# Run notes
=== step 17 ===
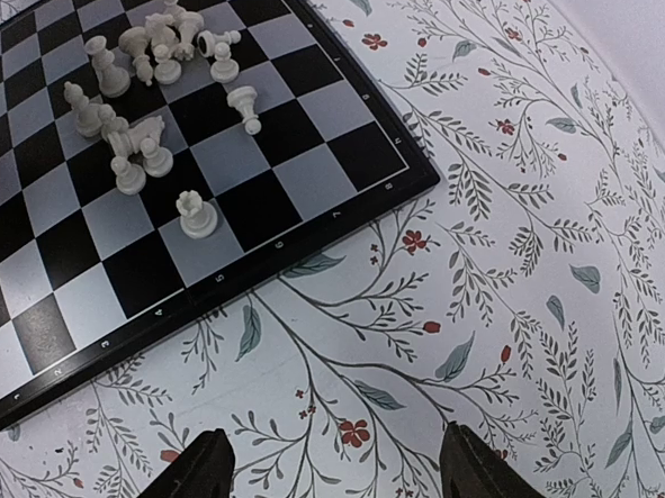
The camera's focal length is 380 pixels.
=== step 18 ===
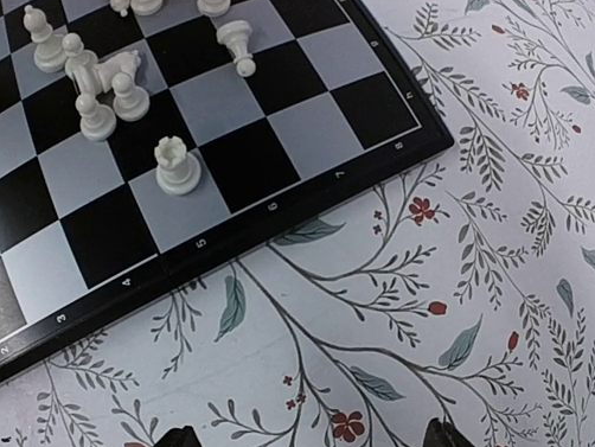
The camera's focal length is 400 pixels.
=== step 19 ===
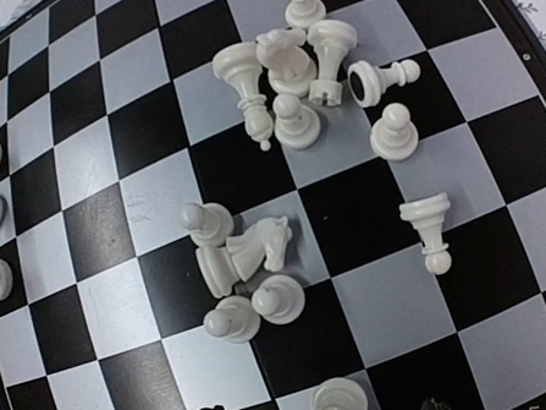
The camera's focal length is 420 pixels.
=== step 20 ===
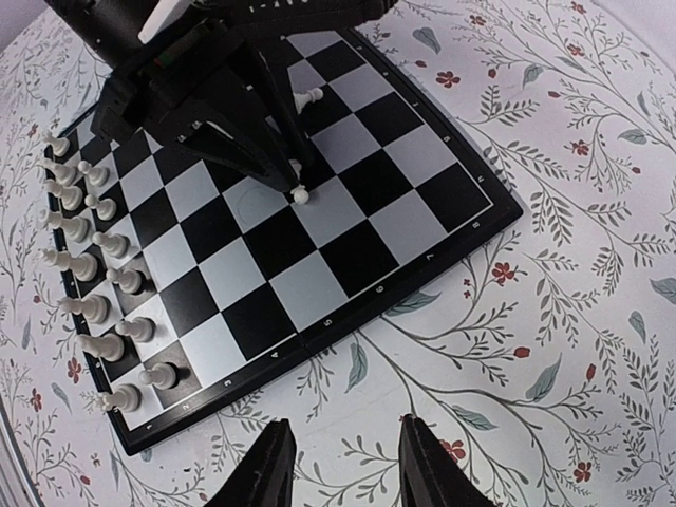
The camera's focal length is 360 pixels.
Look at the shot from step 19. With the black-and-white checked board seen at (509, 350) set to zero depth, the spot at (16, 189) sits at 6.1 cm.
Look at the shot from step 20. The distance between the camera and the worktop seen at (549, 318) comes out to 18.3 cm.
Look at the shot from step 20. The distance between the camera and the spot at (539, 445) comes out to 16.5 cm.
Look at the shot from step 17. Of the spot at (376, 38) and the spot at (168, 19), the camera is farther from the spot at (376, 38).
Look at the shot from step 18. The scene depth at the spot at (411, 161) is 17.5 cm.
